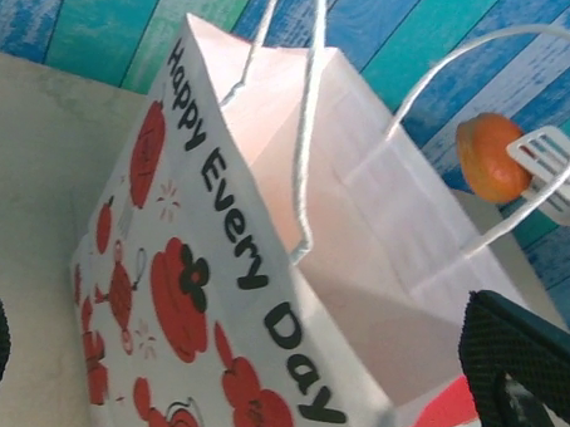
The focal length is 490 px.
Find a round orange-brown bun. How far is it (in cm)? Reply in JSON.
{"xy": [495, 175], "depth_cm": 48.8}
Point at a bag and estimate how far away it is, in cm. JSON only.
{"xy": [221, 344], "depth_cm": 20.6}
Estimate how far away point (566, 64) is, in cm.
69.1
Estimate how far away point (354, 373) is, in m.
0.152
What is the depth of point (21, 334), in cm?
36.2
